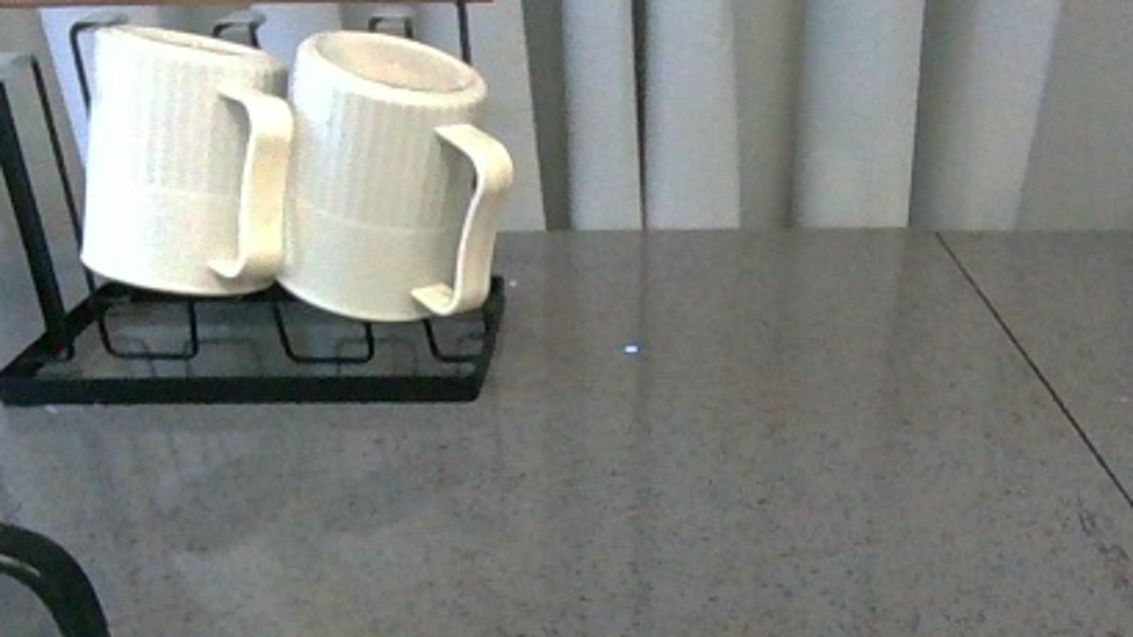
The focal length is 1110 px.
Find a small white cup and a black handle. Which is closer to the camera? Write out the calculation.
Small white cup: at (192, 120), depth ≈ 43.6 cm
Black handle: at (1, 549), depth ≈ 27.9 cm
Compare the depths: 27.9 < 43.6
Closer to the camera: black handle
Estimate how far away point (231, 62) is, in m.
0.437
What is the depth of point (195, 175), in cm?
44.5
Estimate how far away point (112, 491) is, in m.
0.448
